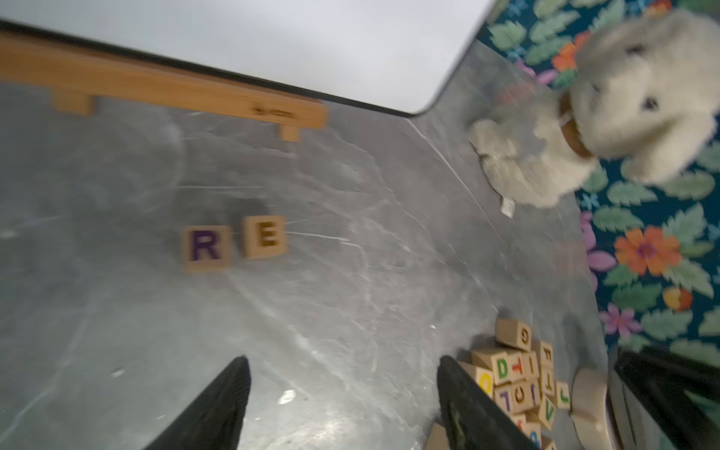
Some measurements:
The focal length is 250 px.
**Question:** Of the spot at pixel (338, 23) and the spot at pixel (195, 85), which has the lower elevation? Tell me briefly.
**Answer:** It's the spot at pixel (195, 85).

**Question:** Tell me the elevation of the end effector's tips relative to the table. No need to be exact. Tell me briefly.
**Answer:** The drop is 140 mm.

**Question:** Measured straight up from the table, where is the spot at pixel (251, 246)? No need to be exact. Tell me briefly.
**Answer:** It's 29 mm up.

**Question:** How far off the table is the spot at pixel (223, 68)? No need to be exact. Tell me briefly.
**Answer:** It's 55 mm up.

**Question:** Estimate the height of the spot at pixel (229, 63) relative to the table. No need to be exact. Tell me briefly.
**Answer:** Its height is 59 mm.

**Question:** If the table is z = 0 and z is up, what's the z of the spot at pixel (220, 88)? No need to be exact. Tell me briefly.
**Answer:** Its height is 59 mm.

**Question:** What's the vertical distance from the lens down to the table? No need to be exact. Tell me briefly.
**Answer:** It's 232 mm up.

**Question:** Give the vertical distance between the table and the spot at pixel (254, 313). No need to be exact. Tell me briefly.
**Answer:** It's 0 mm up.

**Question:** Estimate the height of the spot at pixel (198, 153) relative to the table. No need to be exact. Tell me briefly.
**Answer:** Its height is 0 mm.

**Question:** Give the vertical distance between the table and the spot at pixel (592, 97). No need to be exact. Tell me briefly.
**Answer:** It's 149 mm up.

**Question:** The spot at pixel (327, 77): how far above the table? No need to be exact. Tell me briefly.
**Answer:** It's 65 mm up.

